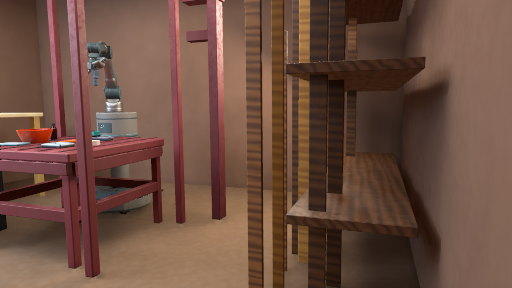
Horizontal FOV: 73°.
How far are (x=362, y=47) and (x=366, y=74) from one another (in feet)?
7.097

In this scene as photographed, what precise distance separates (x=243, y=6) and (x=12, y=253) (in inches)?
118.22

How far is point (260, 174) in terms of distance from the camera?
1.648 meters

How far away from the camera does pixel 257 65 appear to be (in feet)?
5.237

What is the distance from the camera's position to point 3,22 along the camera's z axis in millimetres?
4271

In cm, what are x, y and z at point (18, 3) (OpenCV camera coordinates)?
(-303.5, -179.5, 444.1)

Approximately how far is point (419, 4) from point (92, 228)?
7.693 feet

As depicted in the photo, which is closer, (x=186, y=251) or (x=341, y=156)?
(x=341, y=156)

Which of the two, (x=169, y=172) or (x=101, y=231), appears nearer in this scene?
(x=101, y=231)

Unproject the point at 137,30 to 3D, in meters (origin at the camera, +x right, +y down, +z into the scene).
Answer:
(-1.429, -1.369, 4.192)

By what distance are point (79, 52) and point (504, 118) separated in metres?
1.812

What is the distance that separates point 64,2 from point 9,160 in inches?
128.84

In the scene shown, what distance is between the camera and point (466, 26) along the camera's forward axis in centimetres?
97.6

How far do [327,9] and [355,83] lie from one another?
71.9 centimetres

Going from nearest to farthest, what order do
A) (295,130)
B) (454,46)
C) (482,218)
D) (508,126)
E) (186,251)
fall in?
(508,126) → (482,218) → (454,46) → (295,130) → (186,251)

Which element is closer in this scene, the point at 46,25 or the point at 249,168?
the point at 249,168

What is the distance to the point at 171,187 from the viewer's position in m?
4.020

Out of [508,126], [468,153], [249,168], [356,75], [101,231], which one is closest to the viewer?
[508,126]

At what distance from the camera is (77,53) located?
1.767 m

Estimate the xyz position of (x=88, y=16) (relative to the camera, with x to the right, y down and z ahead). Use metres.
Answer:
(-2.124, -1.617, 4.407)

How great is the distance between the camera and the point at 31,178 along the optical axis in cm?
461.1

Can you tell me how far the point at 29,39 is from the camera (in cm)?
459.3

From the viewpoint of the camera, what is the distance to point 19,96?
448.6cm
